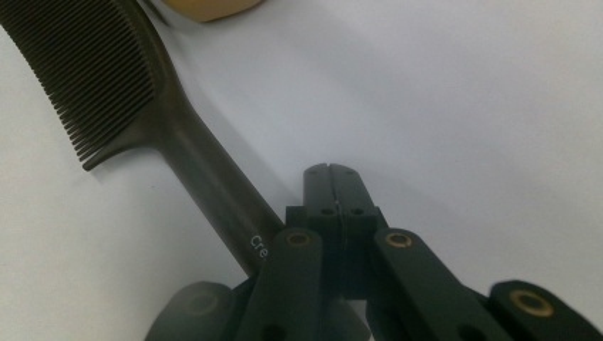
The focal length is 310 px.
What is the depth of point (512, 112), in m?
0.118
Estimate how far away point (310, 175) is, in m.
0.096
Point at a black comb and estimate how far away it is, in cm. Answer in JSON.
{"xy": [87, 40], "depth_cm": 12.3}
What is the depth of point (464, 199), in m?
0.110
